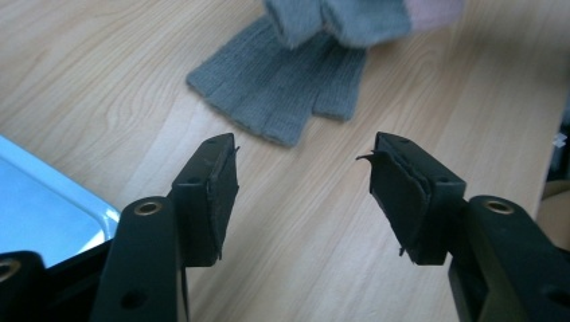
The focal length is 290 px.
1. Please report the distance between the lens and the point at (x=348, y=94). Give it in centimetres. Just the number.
21.8
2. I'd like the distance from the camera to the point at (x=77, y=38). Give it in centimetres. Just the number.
21.6
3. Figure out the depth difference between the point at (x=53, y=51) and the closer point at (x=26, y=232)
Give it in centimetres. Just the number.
4.9
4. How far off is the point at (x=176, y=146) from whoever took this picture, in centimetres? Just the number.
19.2
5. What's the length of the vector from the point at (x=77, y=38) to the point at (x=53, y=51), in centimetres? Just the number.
1.9
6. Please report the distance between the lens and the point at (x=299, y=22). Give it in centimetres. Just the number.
15.7
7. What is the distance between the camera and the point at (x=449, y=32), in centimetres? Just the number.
26.7
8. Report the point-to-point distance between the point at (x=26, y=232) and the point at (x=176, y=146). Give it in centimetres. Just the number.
9.3
